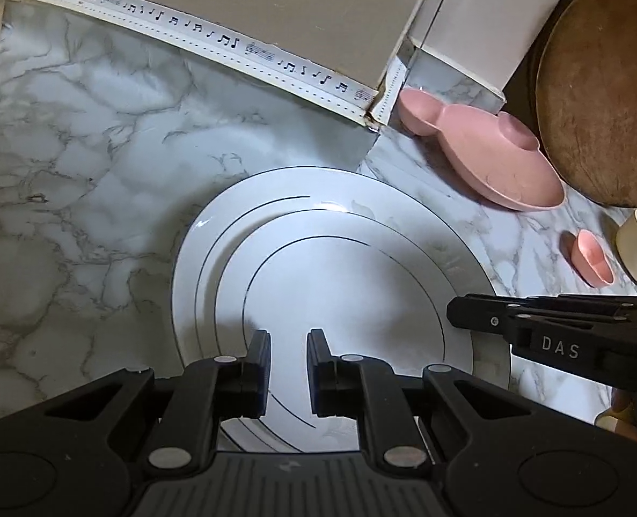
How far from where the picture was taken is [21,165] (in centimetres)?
21.5

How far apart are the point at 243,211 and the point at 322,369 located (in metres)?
0.13

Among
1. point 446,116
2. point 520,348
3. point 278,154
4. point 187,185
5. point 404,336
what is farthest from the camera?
point 446,116

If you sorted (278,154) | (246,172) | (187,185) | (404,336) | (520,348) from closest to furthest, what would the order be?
(520,348) < (404,336) < (187,185) < (246,172) < (278,154)

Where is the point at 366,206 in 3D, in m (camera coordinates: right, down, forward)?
(0.031, -0.034, 0.261)

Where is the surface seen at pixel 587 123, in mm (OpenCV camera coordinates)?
(364, -174, 426)

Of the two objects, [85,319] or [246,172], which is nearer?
[85,319]

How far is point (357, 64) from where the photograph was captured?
10.24 inches

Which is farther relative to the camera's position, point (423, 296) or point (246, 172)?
point (246, 172)

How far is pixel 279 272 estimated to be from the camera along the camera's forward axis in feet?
0.74

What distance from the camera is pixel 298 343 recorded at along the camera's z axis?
0.672ft

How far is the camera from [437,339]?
232mm

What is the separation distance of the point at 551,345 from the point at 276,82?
0.24 m

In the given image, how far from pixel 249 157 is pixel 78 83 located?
172mm

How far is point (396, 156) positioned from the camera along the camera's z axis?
36.5 centimetres

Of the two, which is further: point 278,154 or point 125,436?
point 278,154

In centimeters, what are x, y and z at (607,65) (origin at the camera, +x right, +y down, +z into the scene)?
(36.2, -22.9, 35.5)

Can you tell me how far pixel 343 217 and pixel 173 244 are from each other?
10.7 cm

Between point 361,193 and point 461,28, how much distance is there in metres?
0.31

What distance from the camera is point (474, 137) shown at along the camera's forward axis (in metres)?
0.44

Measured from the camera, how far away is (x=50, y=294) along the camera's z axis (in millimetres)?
181

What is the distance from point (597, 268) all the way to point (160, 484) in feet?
1.61

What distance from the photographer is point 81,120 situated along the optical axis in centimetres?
25.7
